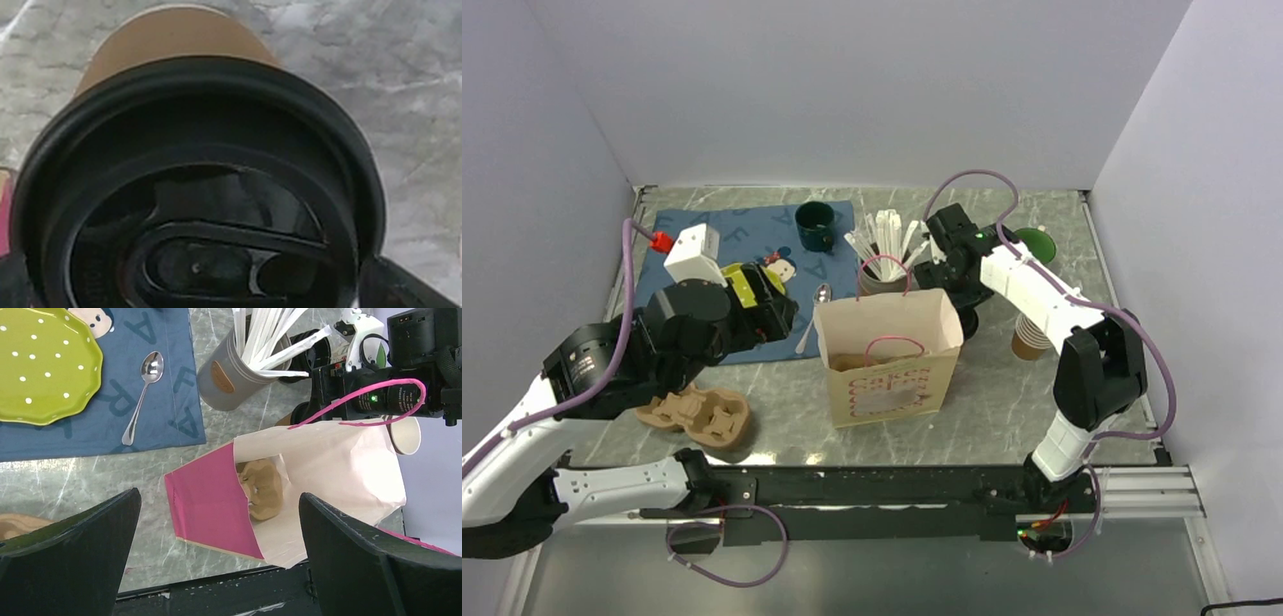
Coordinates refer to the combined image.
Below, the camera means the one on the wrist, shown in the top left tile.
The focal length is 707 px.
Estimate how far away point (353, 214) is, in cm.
14.2
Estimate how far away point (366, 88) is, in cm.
25.3
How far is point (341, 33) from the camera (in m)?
0.24
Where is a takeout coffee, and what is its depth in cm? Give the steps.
Pixel: (194, 217)
Endpoints: (17, 220), (384, 220)
Size in the image = 384 - 17 = 367 px
True size ≈ 7.8 cm
Distance = focal length × true size / size in the image = 707 × 7.8 / 367 = 15.0 cm
